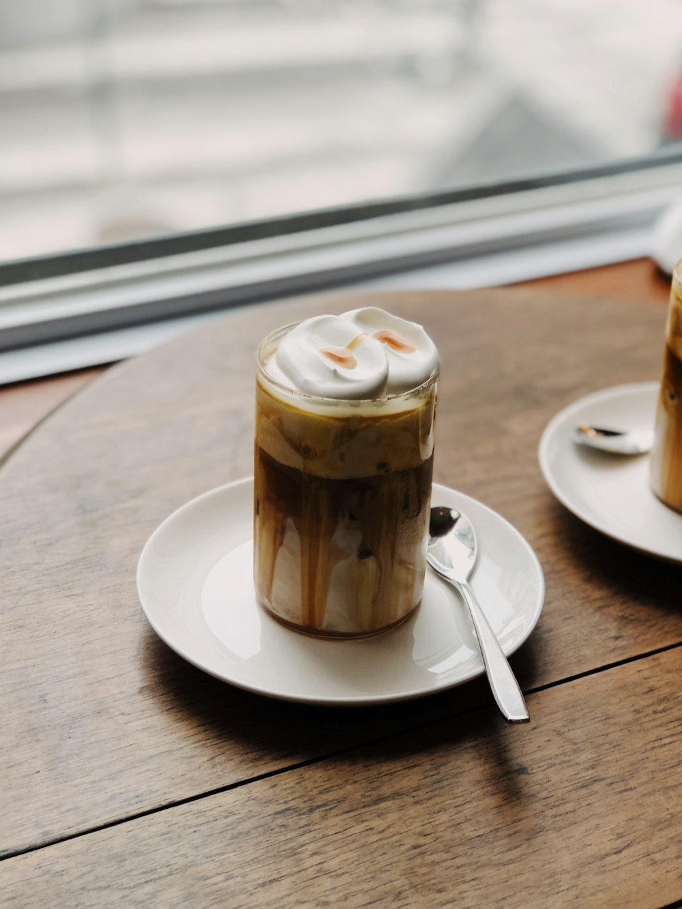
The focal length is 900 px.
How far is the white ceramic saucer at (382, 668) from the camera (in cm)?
51.1
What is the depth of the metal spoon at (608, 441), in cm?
69.8
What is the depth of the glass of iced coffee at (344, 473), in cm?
47.8
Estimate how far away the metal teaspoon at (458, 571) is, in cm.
54.6
